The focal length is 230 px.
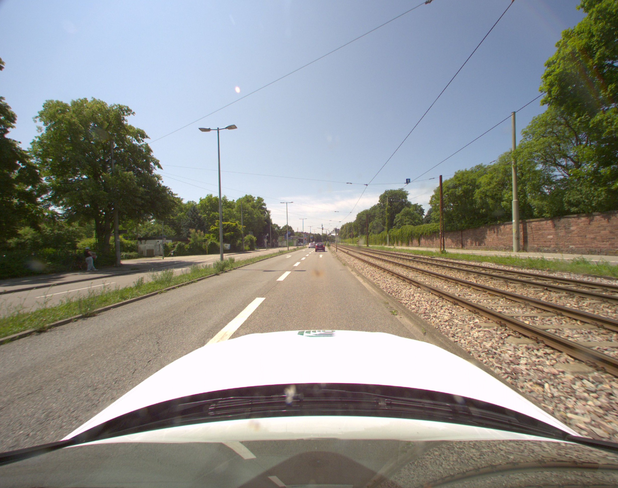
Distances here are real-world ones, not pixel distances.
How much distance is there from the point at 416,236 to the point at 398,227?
12.5m

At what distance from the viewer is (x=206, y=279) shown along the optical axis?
990 centimetres

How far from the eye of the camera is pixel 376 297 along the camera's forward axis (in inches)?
242

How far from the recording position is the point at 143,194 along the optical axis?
1985 cm

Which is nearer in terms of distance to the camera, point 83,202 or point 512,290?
point 512,290

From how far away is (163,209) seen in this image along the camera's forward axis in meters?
22.2

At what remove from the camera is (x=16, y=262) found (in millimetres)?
13774

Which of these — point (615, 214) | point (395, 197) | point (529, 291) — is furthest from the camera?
point (395, 197)

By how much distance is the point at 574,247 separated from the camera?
1388 cm

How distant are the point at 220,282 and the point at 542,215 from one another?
21.4m

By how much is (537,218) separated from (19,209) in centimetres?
3927

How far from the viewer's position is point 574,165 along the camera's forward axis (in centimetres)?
1406

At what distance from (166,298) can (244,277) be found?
13.2 ft

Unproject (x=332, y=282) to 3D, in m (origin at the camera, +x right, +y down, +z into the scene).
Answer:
(0.71, 1.45, 8.59)

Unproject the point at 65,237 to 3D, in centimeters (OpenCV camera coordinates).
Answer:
(-3882, -76, 3619)

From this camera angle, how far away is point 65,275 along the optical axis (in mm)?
14023

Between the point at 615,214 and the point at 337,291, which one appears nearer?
the point at 337,291

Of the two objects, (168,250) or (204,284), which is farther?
(168,250)

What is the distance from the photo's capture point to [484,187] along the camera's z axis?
64.9 feet

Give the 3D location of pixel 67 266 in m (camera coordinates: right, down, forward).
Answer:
(-17.31, 1.64, 16.25)

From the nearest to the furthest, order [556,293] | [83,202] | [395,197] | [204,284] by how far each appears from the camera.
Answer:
[556,293], [204,284], [83,202], [395,197]

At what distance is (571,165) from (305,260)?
60.9ft

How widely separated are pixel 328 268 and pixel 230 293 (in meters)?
6.64
